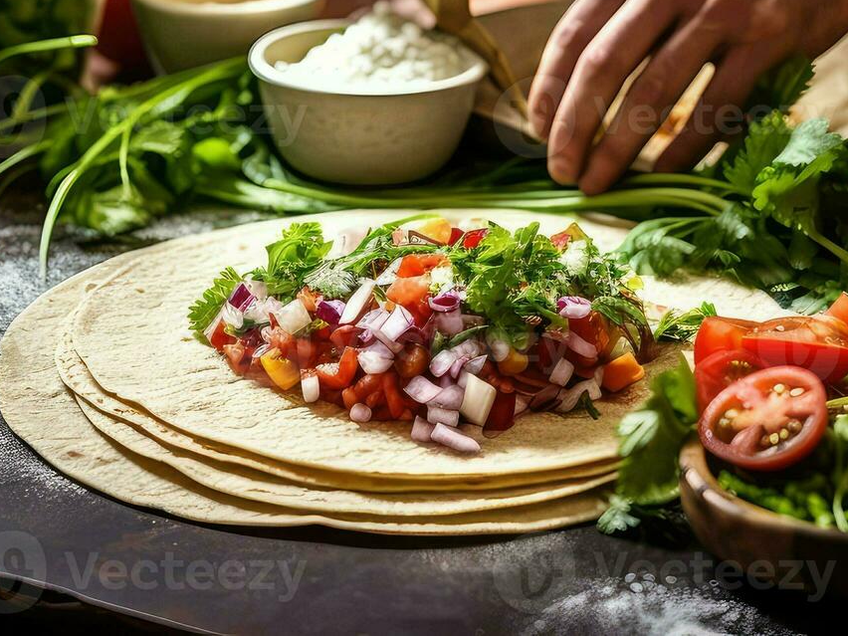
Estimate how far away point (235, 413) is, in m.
0.83
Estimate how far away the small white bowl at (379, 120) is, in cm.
103.2
